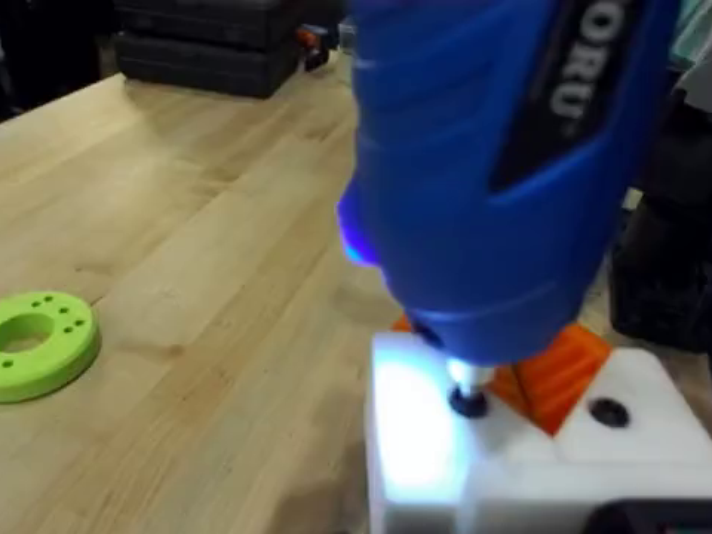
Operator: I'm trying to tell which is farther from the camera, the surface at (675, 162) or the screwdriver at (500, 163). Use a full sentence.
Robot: Between the surface at (675, 162) and the screwdriver at (500, 163), the object deeper in the scene is the surface at (675, 162).
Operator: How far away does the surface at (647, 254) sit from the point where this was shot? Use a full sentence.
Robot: As far as I can tell, the surface at (647, 254) is 453 mm from the camera.
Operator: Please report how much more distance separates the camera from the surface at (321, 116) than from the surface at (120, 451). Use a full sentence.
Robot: Seen from the camera, the surface at (321, 116) lies further off than the surface at (120, 451) by about 431 mm.
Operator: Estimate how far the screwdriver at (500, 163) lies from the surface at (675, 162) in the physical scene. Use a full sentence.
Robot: The distance of the surface at (675, 162) from the screwdriver at (500, 163) is about 360 mm.
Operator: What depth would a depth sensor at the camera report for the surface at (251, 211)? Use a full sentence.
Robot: Relative to the camera, the surface at (251, 211) sits at a depth of 534 mm.
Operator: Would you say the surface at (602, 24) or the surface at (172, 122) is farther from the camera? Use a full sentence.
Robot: Depth comparison of the surface at (602, 24) and the surface at (172, 122): the farther is the surface at (172, 122).
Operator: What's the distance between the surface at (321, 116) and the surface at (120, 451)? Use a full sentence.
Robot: The 3D distance between the surface at (321, 116) and the surface at (120, 451) comes to 541 mm.
